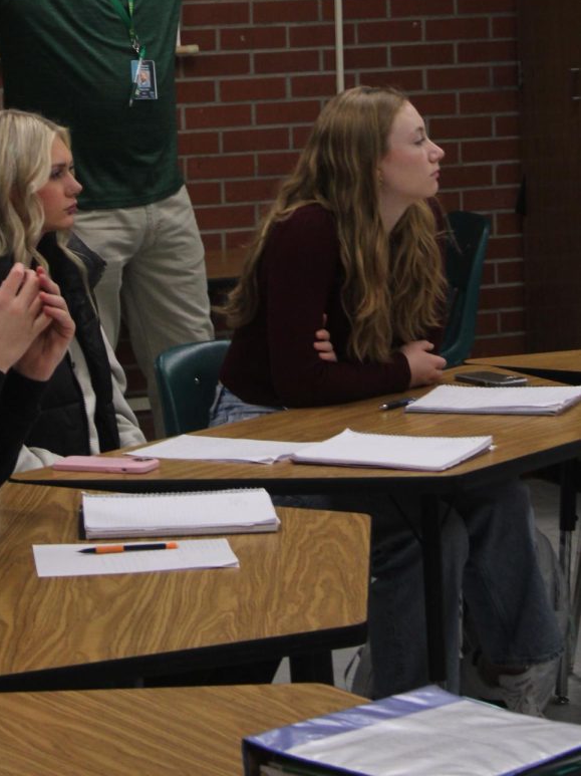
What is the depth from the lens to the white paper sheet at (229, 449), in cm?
537.1
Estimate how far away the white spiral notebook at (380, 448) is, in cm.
514.4
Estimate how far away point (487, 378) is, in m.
6.486
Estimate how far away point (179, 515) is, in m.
4.477
